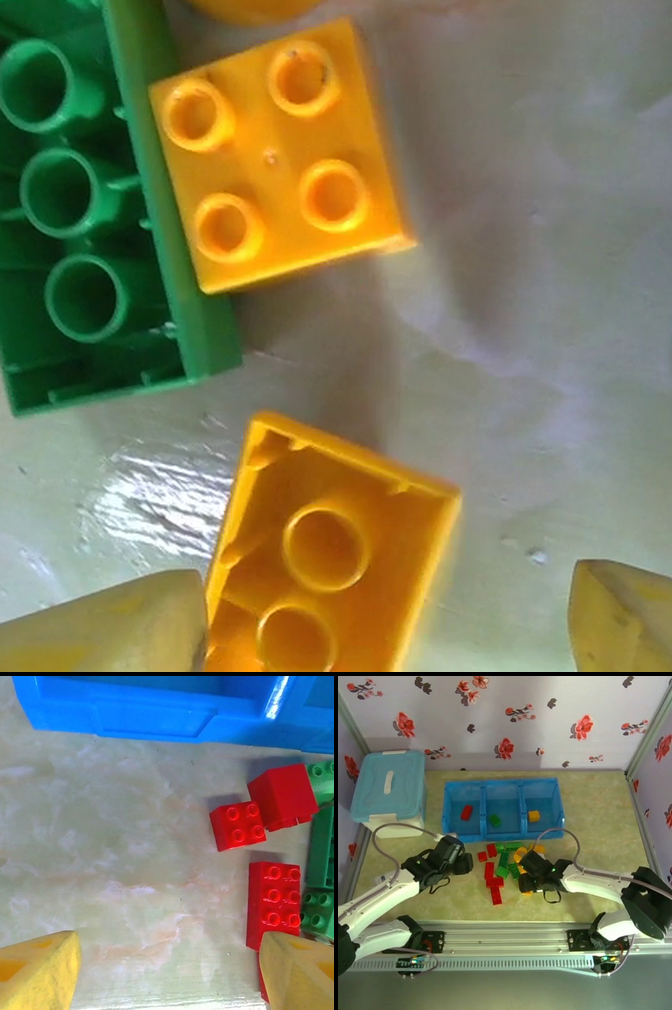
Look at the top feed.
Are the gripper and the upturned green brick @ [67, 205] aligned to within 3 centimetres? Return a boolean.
false
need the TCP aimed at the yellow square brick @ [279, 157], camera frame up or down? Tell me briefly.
Up, toward the yellow square brick @ [279, 157].
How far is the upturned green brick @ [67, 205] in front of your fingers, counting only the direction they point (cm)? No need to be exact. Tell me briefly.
I'd say 3 centimetres.
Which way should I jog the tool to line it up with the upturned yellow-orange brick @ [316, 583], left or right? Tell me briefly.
I'd say left.
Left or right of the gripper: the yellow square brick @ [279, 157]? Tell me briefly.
Left, that's it.
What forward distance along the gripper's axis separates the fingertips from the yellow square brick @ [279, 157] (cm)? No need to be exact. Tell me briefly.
2 centimetres along the approach axis.
